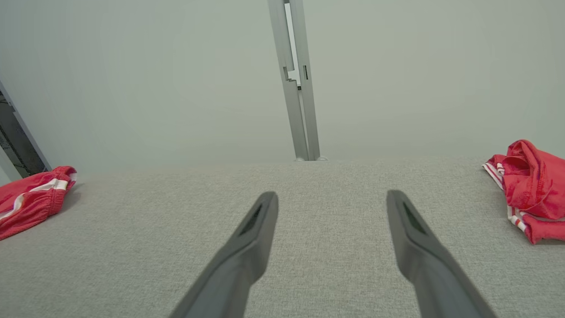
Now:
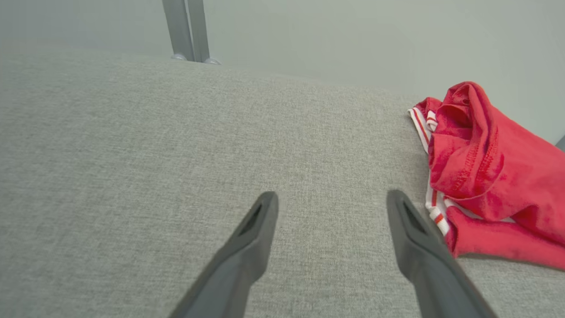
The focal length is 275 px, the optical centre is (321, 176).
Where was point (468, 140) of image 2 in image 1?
[528, 175]
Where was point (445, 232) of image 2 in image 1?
[523, 229]
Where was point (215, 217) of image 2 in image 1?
[384, 233]
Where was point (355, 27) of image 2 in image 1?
[424, 115]
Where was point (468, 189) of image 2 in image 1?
[533, 202]
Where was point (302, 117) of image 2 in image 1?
[411, 180]
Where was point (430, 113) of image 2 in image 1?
[498, 164]
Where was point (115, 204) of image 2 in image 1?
[333, 231]
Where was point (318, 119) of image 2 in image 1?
[421, 180]
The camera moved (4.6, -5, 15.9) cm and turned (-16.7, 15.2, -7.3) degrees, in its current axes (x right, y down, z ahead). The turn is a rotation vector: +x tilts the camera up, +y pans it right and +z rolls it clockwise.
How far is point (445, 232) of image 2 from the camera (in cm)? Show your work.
Same point in image 1: (523, 229)
Lens distortion: small
With the camera's turn undone = (523, 229) rotated by (16.7, -15.2, 7.3) degrees = (422, 163)
Shift in y = 163 − 232 = -69 px
Pixels from centre = 163 − 176 = -13 px
Depth = (focal length × move down − pixels from centre × move ahead) / shift = (275 × (-5) − (-13) × 15.9) / (-69) = (-1375 − (-206.7)) / (-69) = -1168.3 / (-69) = 16.9 cm
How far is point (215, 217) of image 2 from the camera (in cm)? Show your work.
Same point in image 1: (384, 233)
Lens distortion: small
With the camera's turn undone = (384, 233) rotated by (16.7, -15.2, 7.3) degrees = (307, 154)
Shift in x = 307 − 215 = 92 px
Pixels from centre = 307 − 321 = -14 px
Depth = (focal length × move right − pixels from centre × move ahead) / shift = (275 × 4.6 − (-14) × 15.9) / 92 = (1265 − (-222.6)) / 92 = 1487.6 / 92 = 16.2 cm
